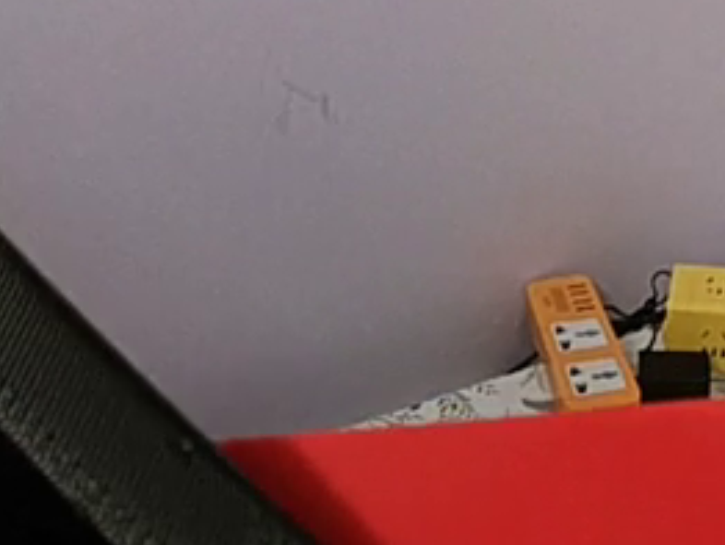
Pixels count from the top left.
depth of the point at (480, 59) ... 60.8 centimeters
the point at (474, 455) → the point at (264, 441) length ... 1.7 centimeters
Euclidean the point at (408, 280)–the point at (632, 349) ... 16.8 centimeters
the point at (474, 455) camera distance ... 7.0 centimeters
